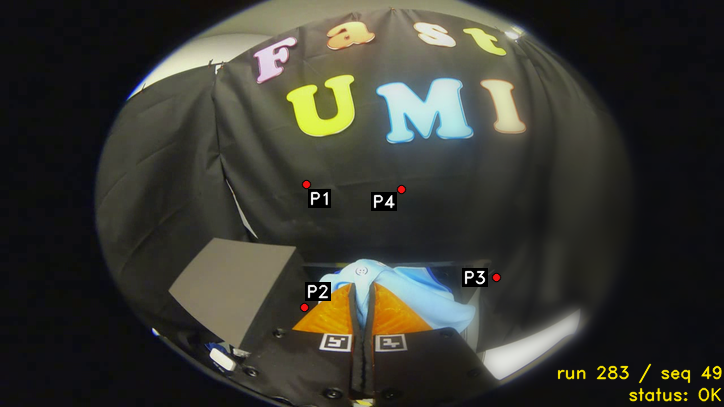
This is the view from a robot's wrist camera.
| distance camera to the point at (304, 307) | 37.8cm |
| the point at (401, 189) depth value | 80.5cm |
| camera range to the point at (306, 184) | 86.3cm |
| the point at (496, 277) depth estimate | 90.8cm |
